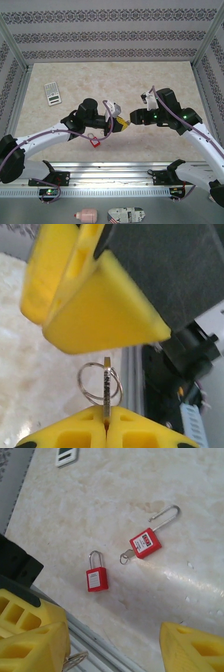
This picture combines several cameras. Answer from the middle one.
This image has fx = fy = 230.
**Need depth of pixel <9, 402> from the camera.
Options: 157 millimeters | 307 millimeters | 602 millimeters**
307 millimeters

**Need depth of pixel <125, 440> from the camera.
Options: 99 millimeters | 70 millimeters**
70 millimeters

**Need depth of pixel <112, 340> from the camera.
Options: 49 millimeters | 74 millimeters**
74 millimeters

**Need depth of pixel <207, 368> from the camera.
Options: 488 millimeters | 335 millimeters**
335 millimeters

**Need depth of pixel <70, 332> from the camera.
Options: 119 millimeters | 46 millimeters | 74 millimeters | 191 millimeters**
74 millimeters

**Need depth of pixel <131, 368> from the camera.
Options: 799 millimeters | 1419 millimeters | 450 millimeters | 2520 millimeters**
450 millimeters

